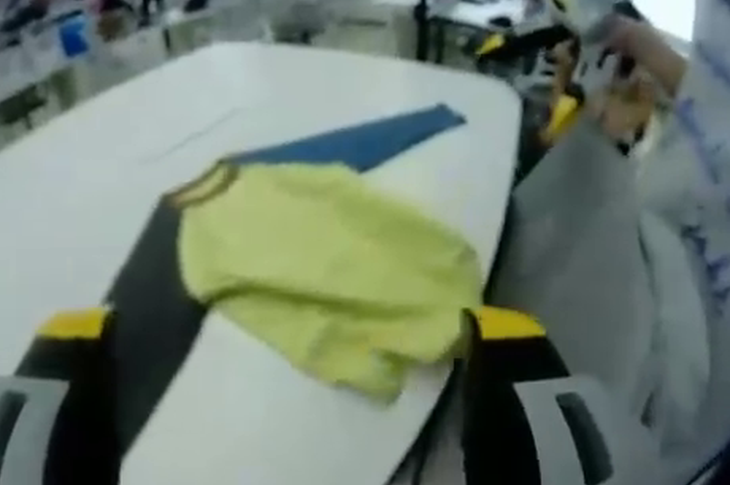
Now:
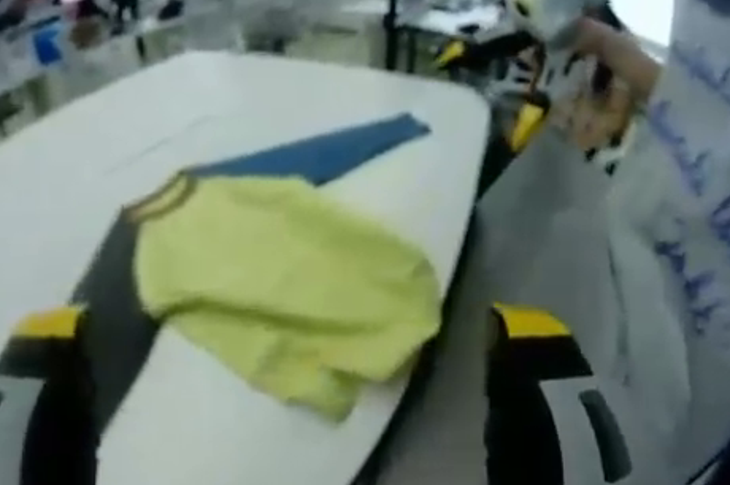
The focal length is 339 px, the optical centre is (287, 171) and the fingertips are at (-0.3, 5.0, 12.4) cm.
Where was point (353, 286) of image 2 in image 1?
[398, 272]
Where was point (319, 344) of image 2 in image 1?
[369, 329]
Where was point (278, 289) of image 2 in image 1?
[327, 275]
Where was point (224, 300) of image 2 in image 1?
[272, 286]
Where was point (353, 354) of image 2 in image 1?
[401, 338]
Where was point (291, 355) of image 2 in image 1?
[341, 340]
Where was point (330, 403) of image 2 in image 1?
[380, 386]
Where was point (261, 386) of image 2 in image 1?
[311, 370]
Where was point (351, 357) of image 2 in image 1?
[400, 341]
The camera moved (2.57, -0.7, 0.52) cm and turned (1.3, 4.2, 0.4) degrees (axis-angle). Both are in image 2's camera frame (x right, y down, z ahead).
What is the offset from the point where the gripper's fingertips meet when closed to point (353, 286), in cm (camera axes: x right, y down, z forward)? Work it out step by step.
Same point in image 1: (398, 272)
Lens distortion: too large to triangulate
Depth by eye ≈ 33.1 cm
Right of the camera ≈ 6.7 cm
Down from the camera ≈ 11.8 cm
From the fingertips = (right, down, depth) − fingertips = (6.7, 11.8, 33.1) − (-0.3, 5.0, 12.4) = (7.0, 6.8, 20.7) cm
Would closing now pinch that exact spot? no
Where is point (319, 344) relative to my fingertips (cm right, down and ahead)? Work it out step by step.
Same point in image 1: (369, 329)
Lens distortion: too large to triangulate
Depth by eye ≈ 27.3 cm
Right of the camera ≈ 2.8 cm
Down from the camera ≈ 15.5 cm
From the fingertips = (right, down, depth) − fingertips = (2.8, 15.5, 27.3) − (-0.3, 5.0, 12.4) = (3.1, 10.5, 14.9) cm
Would closing now pinch that exact spot? no
